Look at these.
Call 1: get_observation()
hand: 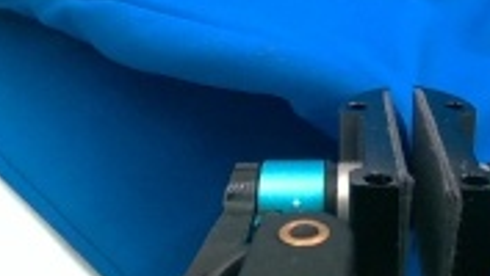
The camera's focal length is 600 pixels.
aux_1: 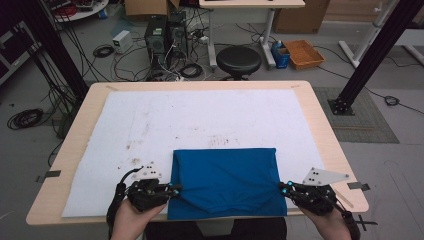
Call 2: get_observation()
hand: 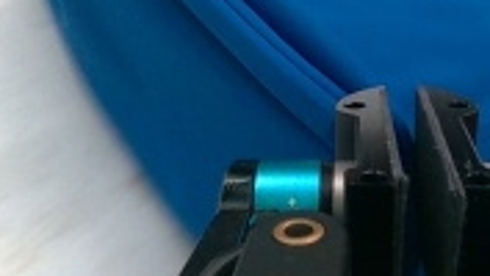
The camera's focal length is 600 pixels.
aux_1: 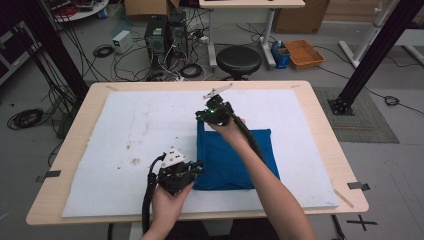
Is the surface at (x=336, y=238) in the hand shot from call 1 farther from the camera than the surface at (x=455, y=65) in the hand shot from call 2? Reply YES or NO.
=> NO
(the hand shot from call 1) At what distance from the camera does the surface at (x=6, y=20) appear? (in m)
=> 0.185 m
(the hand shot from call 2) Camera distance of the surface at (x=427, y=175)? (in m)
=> 0.094 m
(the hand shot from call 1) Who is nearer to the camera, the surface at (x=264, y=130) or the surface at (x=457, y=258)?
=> the surface at (x=457, y=258)
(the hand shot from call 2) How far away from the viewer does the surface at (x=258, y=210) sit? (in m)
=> 0.092 m
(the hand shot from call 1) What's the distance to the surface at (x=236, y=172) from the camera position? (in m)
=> 0.093 m
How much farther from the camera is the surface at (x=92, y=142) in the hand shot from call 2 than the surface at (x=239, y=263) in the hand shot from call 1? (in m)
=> 0.115 m
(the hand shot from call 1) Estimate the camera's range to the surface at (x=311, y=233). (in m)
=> 0.076 m
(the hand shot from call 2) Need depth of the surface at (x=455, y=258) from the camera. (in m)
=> 0.081 m
